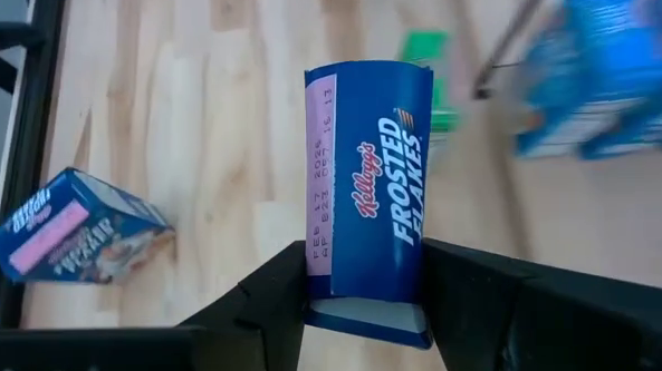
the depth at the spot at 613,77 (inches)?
8.3 inches.
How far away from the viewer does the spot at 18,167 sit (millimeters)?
367 millimeters.
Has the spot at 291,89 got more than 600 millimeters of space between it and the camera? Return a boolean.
False
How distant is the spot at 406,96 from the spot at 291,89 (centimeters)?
32.8 centimeters.
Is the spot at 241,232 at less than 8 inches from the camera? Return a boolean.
False
